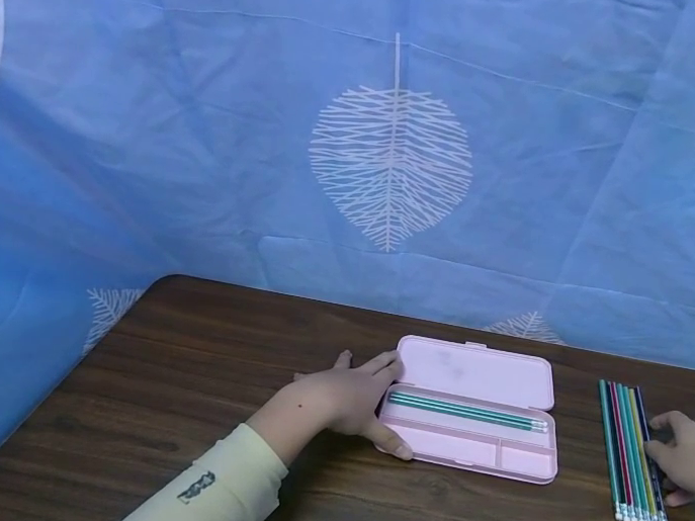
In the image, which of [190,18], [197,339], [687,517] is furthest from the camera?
[197,339]

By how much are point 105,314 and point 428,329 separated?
414 mm

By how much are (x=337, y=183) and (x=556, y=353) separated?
1.295ft

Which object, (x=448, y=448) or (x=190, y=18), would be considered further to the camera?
(x=448, y=448)

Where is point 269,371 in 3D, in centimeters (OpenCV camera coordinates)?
(-9.3, 15.1, 60.6)

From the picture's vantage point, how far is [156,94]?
1.461 ft

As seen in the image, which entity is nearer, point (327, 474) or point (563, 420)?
point (327, 474)

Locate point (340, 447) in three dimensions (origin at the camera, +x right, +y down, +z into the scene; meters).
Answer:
(-0.007, 0.229, 0.532)

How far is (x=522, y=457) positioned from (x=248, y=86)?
1.627 feet

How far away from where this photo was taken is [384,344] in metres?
0.634

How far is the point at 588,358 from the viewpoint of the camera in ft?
2.094

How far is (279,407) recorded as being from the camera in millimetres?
433

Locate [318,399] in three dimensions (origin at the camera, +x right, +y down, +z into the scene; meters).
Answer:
(-0.025, 0.138, 0.434)

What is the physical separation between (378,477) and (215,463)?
0.625 ft

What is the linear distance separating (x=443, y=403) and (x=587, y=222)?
0.924 ft

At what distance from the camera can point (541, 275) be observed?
0.542 m

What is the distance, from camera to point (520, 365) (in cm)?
59.8

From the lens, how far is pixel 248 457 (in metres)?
0.395

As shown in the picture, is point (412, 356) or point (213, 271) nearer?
point (412, 356)

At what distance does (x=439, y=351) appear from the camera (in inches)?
24.58

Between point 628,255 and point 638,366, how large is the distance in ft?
0.859

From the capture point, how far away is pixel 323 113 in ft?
1.492

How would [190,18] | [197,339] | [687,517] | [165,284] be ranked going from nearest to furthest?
[190,18]
[687,517]
[197,339]
[165,284]
